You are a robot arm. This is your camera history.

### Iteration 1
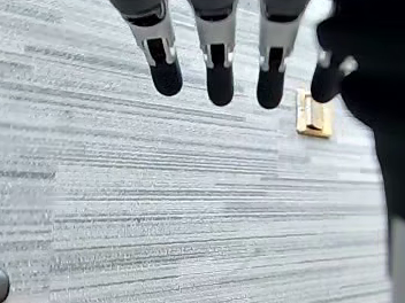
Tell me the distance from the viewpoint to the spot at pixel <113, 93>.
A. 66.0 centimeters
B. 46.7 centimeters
A.
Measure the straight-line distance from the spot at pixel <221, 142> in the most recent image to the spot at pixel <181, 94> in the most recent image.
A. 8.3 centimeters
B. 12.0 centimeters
B.

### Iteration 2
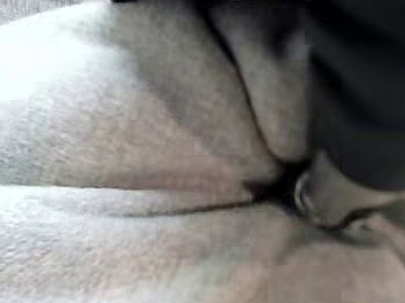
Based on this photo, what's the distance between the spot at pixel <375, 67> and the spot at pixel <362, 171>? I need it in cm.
2.7 centimeters
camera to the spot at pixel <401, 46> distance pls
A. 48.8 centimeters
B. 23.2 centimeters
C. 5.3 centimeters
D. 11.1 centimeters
C.
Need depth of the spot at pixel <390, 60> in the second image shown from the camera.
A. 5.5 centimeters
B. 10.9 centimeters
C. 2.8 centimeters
A.

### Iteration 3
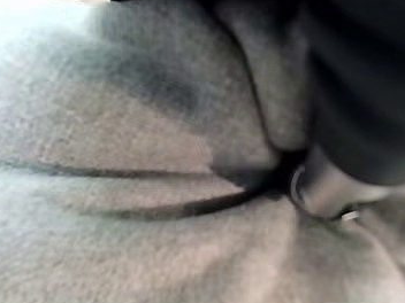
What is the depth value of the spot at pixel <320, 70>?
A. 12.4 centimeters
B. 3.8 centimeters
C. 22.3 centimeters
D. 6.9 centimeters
D.
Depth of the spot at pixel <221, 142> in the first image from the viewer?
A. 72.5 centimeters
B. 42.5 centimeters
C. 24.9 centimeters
A.
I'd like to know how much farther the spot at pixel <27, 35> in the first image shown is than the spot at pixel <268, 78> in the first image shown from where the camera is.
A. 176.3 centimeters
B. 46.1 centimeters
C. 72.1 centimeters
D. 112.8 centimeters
B.
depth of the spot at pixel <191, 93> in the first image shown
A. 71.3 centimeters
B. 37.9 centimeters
A.
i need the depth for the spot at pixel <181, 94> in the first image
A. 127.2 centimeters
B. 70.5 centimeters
B.
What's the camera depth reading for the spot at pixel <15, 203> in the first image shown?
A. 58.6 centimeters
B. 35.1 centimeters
A.
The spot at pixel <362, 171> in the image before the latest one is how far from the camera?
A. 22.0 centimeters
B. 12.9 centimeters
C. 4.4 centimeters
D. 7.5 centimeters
D.
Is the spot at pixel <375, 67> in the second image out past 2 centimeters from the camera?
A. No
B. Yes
B.
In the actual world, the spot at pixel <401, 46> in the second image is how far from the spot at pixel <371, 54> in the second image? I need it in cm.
0.5 centimeters
